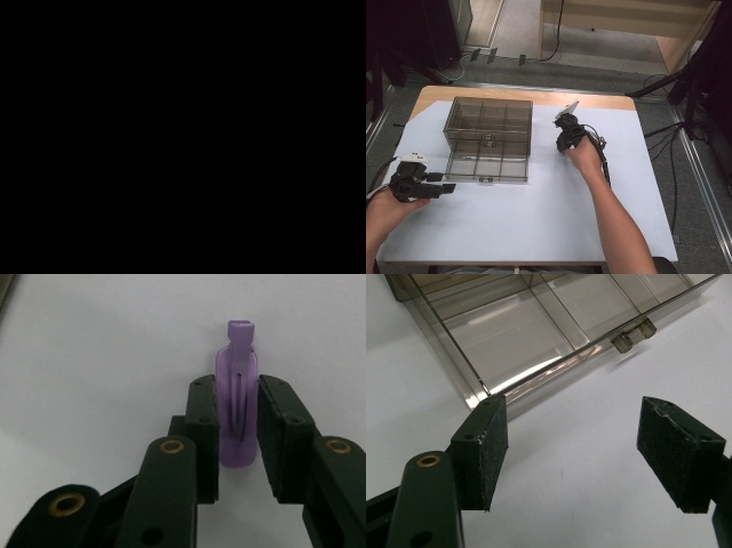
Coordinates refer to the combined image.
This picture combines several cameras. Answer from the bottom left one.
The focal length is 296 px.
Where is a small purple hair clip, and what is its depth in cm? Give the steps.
Position in the image: (236, 356)
Opposite edges: (236, 320), (236, 467)
Span in the image = 467 - 320 = 147 px
True span ~ 4.5 cm
Depth = focal length * true span / span in the image = 296 * 4.5 / 147 = 9.1 cm
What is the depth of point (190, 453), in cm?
6.9
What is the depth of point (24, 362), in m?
0.117
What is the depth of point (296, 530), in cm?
11.5
